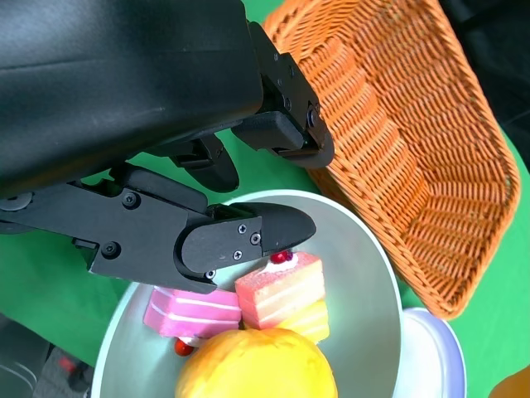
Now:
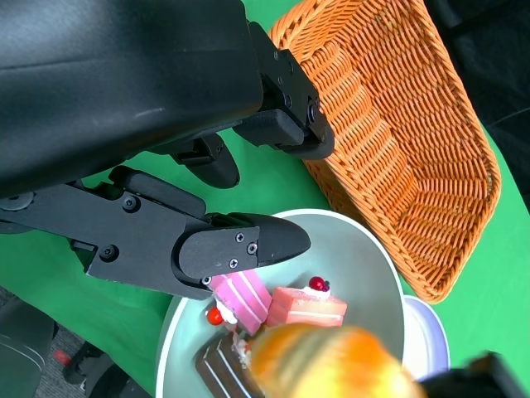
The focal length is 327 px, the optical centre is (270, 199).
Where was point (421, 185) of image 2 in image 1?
[433, 189]
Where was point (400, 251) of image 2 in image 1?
[410, 264]
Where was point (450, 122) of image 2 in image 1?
[464, 121]
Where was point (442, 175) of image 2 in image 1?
[455, 178]
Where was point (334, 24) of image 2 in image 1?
[335, 18]
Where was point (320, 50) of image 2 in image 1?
[321, 47]
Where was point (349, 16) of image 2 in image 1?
[352, 10]
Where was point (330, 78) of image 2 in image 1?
[332, 76]
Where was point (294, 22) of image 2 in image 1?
[288, 16]
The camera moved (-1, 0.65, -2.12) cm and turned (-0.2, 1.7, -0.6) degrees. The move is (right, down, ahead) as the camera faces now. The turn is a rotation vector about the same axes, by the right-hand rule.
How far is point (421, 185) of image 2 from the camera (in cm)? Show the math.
Same point in image 1: (433, 189)
Lens distortion: small
With the camera's turn undone = (433, 189) rotated by (0.2, -1.7, 0.6) degrees = (421, 190)
Parallax in y = 190 - 185 = 5 px, too small to triangulate
Depth ≈ 39.8 cm
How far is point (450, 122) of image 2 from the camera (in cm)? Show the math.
Same point in image 1: (464, 121)
Lens distortion: small
With the camera's turn undone = (464, 121) rotated by (0.2, -1.7, 0.6) degrees = (452, 123)
Parallax in x = 452 - 450 = 2 px, too small to triangulate
Depth ≈ 34.9 cm
